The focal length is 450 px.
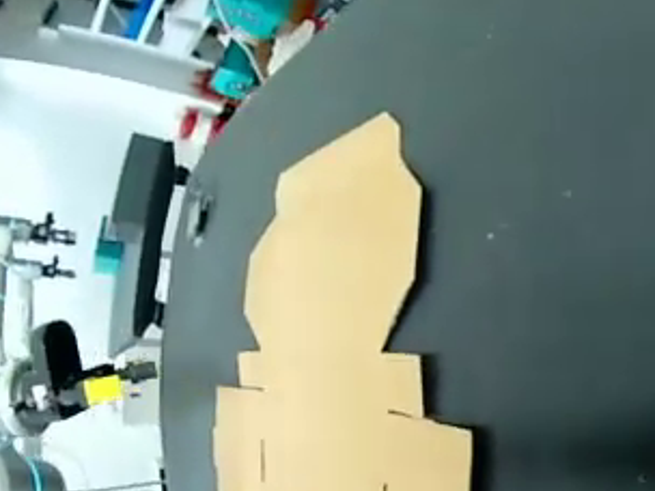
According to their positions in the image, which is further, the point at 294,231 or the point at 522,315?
the point at 294,231

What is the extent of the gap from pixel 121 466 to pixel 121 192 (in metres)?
2.248

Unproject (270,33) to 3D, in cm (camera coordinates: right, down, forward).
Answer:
(-43.5, -134.6, 264.8)

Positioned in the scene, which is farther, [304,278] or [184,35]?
[184,35]

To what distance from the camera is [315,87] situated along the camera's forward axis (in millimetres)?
489

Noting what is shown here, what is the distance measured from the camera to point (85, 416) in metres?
2.713

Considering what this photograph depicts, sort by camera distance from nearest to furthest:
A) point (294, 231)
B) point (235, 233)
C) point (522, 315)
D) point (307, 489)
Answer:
point (522, 315)
point (307, 489)
point (294, 231)
point (235, 233)

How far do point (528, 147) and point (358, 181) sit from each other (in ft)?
0.502

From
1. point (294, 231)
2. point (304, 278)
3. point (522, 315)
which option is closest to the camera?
point (522, 315)

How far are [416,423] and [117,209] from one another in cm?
144.3

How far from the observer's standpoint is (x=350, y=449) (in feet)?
0.971

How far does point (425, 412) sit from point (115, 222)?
143.0 cm

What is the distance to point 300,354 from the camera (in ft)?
1.233

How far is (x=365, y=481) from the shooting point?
0.901 ft

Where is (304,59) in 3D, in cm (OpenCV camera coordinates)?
(-4.1, -23.9, 54.9)

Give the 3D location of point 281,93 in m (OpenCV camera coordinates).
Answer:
(-0.071, -0.203, 0.584)

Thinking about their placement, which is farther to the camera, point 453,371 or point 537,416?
point 453,371

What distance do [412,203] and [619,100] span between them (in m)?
0.143

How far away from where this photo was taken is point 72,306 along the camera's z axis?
2888 millimetres

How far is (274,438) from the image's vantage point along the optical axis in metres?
0.395

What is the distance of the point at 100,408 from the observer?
2.792 meters

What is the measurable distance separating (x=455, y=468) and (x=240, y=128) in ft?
2.030

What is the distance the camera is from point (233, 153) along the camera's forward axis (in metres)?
0.694
